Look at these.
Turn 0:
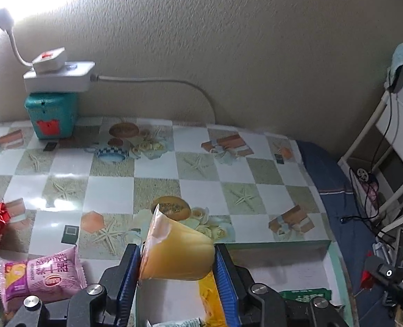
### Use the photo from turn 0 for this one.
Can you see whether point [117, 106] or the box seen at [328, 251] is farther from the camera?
The farther one is point [117, 106].

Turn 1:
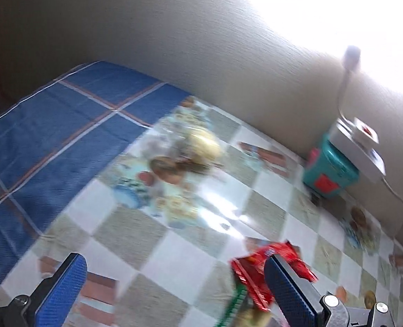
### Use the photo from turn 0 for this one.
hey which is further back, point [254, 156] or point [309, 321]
Point [254, 156], I'd say.

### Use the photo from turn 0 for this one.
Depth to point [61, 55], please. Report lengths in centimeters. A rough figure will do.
Point [61, 55] sits about 23 cm away.

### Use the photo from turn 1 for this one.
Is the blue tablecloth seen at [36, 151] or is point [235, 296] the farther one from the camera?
That's the blue tablecloth seen at [36, 151].

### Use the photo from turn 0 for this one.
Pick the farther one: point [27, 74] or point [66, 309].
Point [27, 74] is more distant.

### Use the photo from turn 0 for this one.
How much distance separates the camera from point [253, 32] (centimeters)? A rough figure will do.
The camera is 32 cm from point [253, 32].

